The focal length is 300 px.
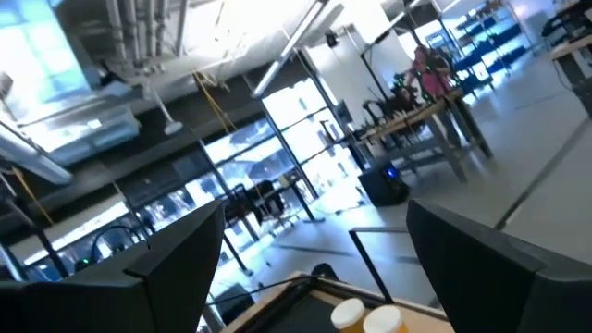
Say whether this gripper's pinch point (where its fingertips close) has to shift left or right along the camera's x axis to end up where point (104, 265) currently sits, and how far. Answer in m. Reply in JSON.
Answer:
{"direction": "left", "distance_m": 0.050}

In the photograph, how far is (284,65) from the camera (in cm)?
459.7

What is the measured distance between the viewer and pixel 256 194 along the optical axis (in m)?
4.11

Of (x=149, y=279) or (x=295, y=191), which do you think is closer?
(x=149, y=279)

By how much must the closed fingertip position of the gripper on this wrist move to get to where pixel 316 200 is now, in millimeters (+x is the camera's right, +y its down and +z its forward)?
(323, 475, 4156)

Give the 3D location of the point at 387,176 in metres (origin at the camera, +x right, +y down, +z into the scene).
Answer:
(0.990, 0.114, 3.165)

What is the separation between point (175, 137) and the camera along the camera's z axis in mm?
4295

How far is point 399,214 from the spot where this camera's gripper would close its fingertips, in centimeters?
267.9

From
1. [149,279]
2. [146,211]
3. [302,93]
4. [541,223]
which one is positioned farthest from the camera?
[302,93]

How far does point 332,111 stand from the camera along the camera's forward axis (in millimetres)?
4420

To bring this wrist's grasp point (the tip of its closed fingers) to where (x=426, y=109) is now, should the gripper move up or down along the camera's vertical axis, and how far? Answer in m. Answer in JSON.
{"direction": "up", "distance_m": 0.567}

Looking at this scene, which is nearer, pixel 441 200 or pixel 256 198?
pixel 441 200

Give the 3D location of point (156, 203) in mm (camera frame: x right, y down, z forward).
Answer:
(-1842, 508, 4041)

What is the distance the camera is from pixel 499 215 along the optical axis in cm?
187.5

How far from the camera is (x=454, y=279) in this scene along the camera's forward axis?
3.18 inches

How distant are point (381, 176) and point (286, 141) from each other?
1.66 m

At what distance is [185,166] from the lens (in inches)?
166.35

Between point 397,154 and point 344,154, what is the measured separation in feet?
3.58

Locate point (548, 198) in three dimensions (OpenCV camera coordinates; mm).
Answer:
(1518, 197, 1768)

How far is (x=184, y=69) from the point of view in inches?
152.50

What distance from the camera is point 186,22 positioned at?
325.8cm

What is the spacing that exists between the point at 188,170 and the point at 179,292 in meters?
4.39

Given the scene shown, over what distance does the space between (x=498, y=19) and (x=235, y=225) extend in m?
4.45

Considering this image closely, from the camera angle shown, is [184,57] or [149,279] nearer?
[149,279]

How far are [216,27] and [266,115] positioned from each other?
139.1cm

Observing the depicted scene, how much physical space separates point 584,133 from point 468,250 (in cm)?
303.3

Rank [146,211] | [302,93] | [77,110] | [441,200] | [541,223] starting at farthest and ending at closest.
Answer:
[302,93] > [146,211] > [77,110] > [441,200] > [541,223]
